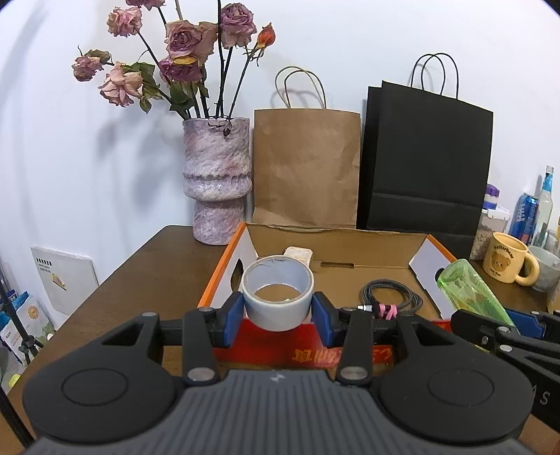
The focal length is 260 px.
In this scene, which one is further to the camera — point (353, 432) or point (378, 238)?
point (378, 238)

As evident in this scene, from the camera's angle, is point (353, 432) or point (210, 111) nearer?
point (353, 432)

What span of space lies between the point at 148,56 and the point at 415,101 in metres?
0.58

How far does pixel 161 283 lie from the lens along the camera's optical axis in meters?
0.37

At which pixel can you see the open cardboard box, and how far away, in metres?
(350, 245), 0.427 metres

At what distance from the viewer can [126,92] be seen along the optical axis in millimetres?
308

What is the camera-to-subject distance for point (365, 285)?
0.39 metres

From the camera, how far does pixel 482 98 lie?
41.6 centimetres

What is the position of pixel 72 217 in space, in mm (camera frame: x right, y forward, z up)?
(-659, 643, 52)

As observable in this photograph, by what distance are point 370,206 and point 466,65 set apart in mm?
440

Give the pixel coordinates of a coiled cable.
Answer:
(390, 298)

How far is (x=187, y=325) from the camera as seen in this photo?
0.291 ft

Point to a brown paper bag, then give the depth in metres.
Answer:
[306, 168], 0.470 metres

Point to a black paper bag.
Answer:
(425, 168)

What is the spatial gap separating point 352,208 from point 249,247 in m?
0.21

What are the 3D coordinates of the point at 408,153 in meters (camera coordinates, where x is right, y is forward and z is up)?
(0.225, 0.399, 0.140)

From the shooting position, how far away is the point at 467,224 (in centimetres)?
42.5

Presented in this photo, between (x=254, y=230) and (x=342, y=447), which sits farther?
(x=254, y=230)

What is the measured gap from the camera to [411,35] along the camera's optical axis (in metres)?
0.39

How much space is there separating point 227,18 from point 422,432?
41.8 cm

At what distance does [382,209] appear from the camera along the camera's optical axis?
1.434 feet
